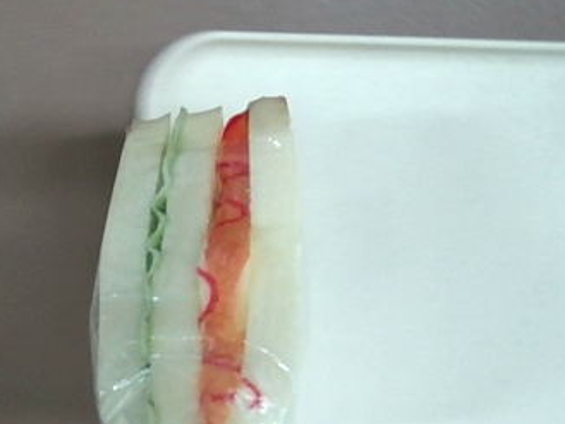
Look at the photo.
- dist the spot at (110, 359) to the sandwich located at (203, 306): 2.2 centimetres
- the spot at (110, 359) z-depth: 13.5 centimetres
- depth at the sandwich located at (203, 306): 13.9 centimetres
